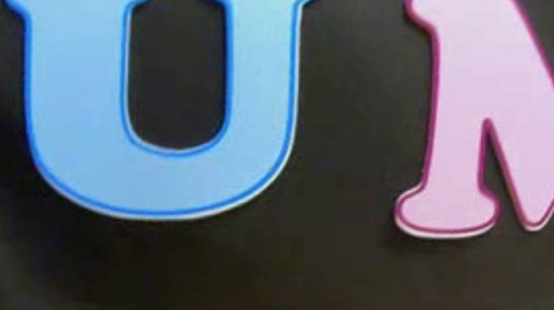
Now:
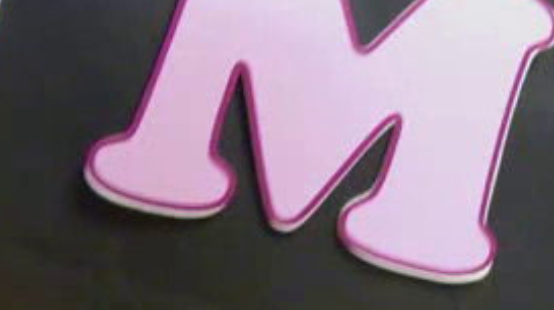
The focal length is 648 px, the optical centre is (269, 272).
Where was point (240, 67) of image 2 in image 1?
[486, 122]
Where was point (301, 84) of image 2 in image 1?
[527, 125]
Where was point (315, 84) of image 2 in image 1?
[537, 122]
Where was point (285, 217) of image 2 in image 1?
[533, 221]
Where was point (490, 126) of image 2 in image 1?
out of view
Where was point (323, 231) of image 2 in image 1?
out of view
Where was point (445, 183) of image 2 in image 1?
out of view
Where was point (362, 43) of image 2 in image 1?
out of view
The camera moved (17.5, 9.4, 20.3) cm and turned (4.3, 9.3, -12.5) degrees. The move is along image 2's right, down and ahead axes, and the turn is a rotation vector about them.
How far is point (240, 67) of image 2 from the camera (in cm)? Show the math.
In image 1: (486, 122)
Lens distortion: too large to triangulate
Depth by eye ≈ 49.6 cm
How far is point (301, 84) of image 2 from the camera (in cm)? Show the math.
In image 1: (527, 125)
Lens distortion: too large to triangulate
Depth by eye ≈ 50.5 cm
